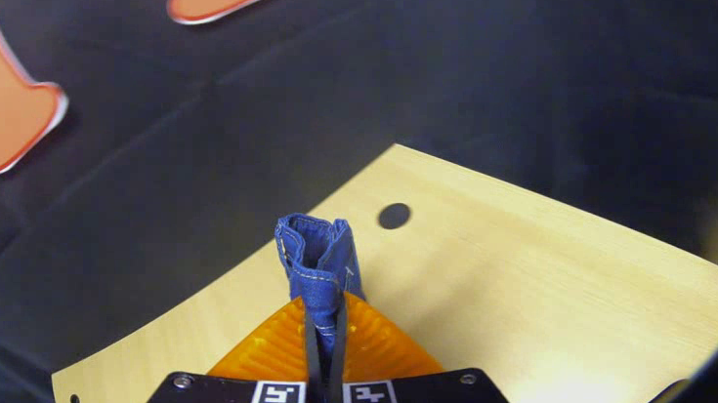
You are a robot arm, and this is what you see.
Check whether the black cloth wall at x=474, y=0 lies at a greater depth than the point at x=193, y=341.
yep
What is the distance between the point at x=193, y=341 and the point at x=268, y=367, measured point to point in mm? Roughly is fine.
about 302 mm
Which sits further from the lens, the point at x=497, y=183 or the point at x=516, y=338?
the point at x=497, y=183
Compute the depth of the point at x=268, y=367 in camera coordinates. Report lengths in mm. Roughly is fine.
about 78 mm
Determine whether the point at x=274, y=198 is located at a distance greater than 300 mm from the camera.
yep
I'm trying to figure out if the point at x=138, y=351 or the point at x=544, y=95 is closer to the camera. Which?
the point at x=138, y=351
